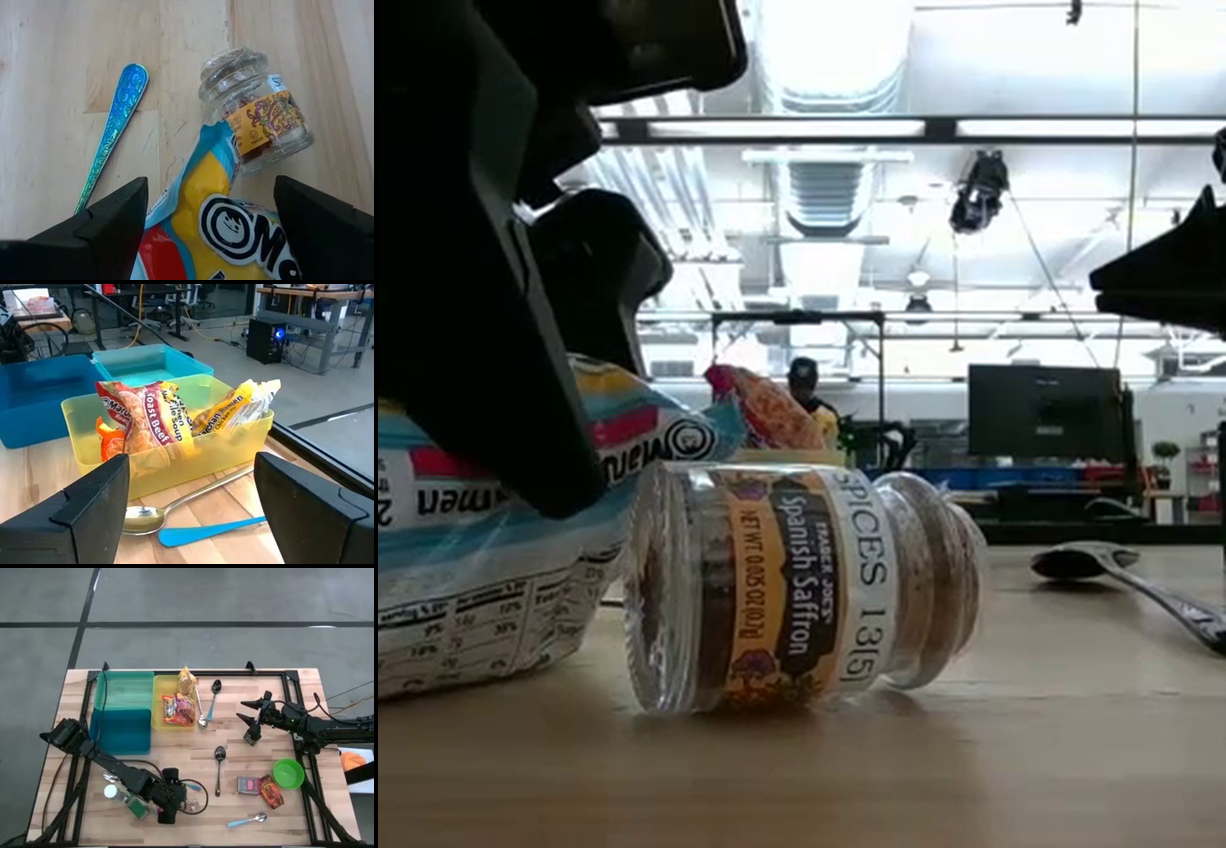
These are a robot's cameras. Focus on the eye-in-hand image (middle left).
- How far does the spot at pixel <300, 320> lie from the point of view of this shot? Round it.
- 3.06 meters
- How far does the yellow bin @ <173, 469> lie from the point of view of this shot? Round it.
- 0.32 meters
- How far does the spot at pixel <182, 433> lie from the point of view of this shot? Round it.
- 0.32 meters
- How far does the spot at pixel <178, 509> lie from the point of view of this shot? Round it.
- 0.31 meters
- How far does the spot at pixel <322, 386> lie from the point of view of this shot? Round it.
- 2.77 meters
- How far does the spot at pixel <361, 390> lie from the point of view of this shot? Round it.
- 2.70 meters
